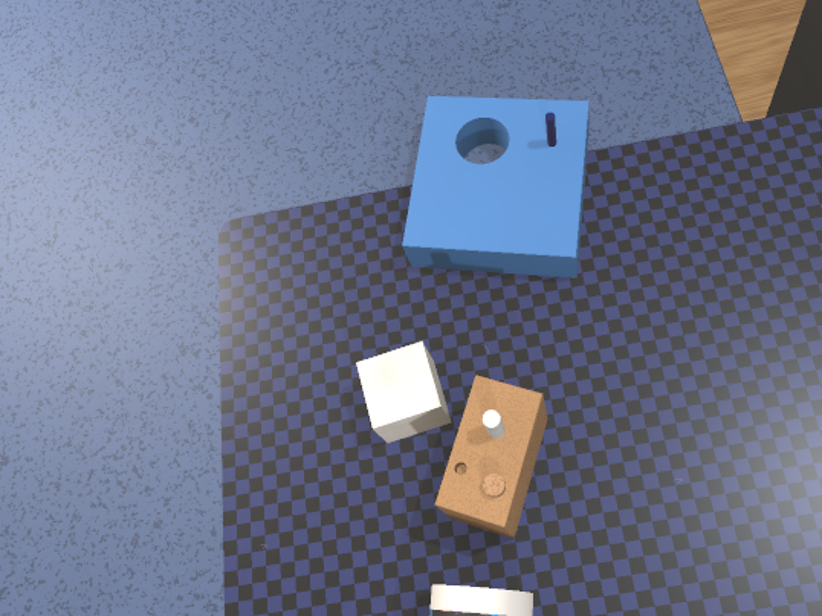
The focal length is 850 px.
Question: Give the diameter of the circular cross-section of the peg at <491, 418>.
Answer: 11 mm

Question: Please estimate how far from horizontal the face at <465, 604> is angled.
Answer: 11°

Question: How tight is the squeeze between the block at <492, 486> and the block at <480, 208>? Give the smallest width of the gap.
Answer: 107 mm

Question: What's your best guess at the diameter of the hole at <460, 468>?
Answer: 8 mm

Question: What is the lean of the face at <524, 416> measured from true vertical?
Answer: 90°

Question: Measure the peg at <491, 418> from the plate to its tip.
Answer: 33 mm

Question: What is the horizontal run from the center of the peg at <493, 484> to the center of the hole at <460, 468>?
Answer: 25 mm

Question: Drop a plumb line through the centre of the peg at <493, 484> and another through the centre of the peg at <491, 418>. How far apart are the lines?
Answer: 37 mm

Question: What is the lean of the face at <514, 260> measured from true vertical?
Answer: 1°

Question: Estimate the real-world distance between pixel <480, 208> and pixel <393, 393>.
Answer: 163 mm

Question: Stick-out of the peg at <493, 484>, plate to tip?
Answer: 8 mm

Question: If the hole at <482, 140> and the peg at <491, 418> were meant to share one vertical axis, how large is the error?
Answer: 246 mm

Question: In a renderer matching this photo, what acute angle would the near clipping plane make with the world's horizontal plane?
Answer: 23°

